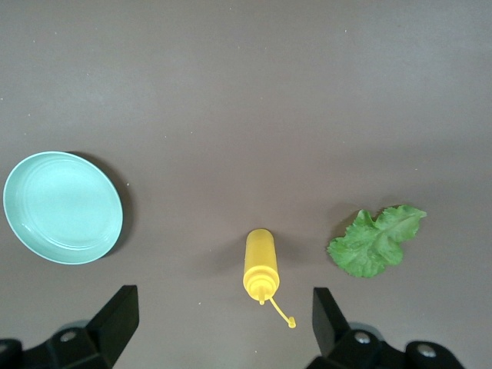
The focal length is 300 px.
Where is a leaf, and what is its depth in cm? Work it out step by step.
Pixel: (370, 247)
Opposite edges: (347, 271), (408, 206)
Span in the image = √((408 - 347)² + (271 - 206)²) = 89 px
Physical span ≈ 15.2 cm
Depth = focal length · physical span / span in the image = 300 · 15.2 / 89 = 51.2 cm
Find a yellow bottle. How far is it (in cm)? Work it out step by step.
Pixel: (260, 280)
Opposite edges: (244, 286), (278, 277)
Span in the image = √((278 - 244)² + (286 - 277)²) = 35 px
Physical span ≈ 4.5 cm
Depth = focal length · physical span / span in the image = 300 · 4.5 / 35 = 38.6 cm
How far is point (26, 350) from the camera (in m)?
0.11
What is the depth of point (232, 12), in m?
0.43
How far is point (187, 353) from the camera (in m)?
0.59
